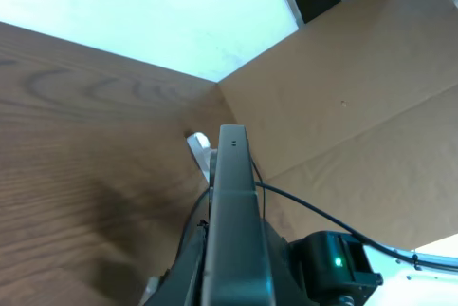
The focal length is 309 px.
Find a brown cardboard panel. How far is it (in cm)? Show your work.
Position in the image: (378, 106)
Endpoints: (313, 20), (453, 233)
Size in the image = √((453 - 313)² + (233 - 20)²) = 255 px
Physical size ≈ 80.7 cm
Distance = focal length × physical size / size in the image = 309 × 80.7 / 255 = 97.8 cm
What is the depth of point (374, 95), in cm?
99.5
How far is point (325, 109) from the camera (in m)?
1.050
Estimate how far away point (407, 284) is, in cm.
32.3
